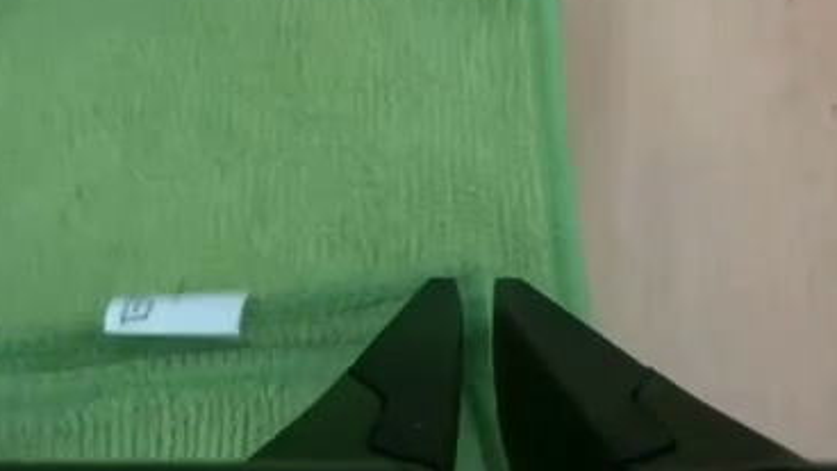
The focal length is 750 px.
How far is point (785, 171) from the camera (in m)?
0.135
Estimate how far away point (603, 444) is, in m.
0.065
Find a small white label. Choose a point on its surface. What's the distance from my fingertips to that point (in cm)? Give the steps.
Where the fingertips would meet: pixel (489, 305), depth: about 10.9 cm
Small white label: pixel (178, 315), depth: about 12.4 cm
Ahead = object depth - fingertip depth = 12.4 - 10.9 = 1.5 cm
Right of the fingertips: about -5.0 cm
Down from the fingertips: about 0.4 cm
Straight-line distance = sqrt(ahead^2 + right^2 + down^2) = sqrt(1.5^2 + (-5.0)^2 + 0.4^2) = 5.2 cm
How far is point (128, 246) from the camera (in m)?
0.130
